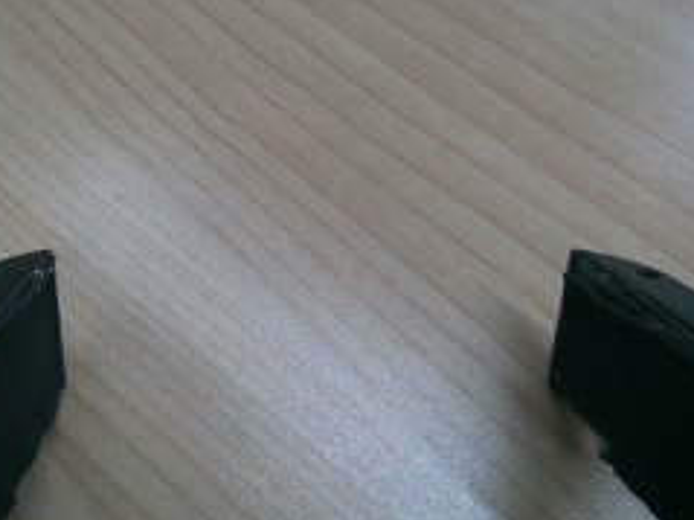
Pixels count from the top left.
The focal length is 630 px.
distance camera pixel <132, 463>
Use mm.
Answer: Roughly 93 mm from the viewpoint.
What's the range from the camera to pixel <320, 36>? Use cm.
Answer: Looks like 14.0 cm.
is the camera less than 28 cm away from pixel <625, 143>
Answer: yes
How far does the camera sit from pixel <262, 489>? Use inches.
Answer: It's roughly 3.7 in from the lens.
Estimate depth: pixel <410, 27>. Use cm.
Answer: About 14.4 cm.
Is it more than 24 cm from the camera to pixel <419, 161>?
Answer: no
